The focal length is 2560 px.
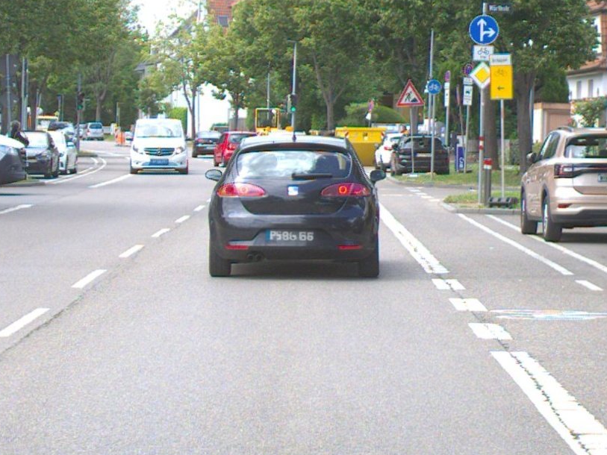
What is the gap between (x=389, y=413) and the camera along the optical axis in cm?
1352

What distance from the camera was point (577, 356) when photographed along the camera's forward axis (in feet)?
56.1

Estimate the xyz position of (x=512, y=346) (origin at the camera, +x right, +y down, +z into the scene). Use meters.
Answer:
(1.46, 0.82, 17.87)

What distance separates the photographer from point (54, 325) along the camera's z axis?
1948cm

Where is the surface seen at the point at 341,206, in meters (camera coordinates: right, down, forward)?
(0.37, -0.20, 24.84)

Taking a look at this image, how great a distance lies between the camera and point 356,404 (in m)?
14.2

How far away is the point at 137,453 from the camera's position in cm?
1193

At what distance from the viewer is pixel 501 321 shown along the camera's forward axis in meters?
19.8

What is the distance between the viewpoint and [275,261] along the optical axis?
25.1 m

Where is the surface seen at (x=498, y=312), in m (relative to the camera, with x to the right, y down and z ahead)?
(1.59, 0.69, 20.87)

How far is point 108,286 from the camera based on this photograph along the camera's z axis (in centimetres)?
2429

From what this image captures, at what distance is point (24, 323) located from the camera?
19328 mm
